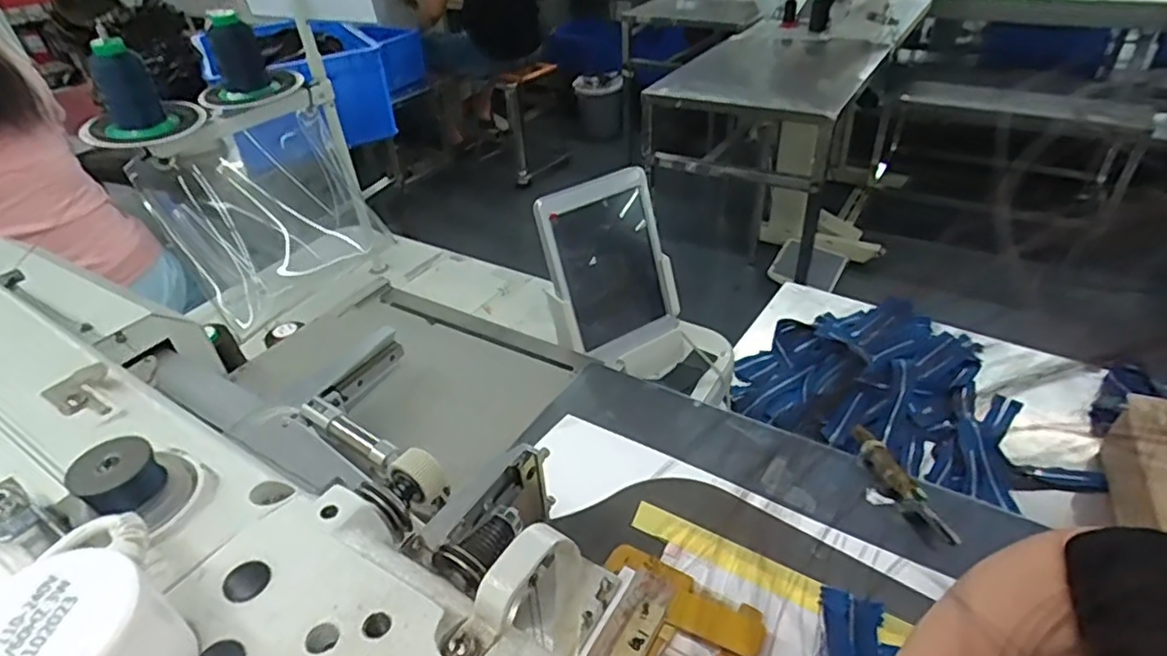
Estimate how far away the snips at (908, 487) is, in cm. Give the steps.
Endpoints: (853, 429), (955, 545)
Physical span ~ 12.4 cm
Span in pixels = sqrt((955 - 853)**2 + (545 - 429)**2) = 154 px
Focal length ~ 640 px
Depth = focal length * physical span / span in pixels = 640 * 12.4 / 154 = 51.5 cm
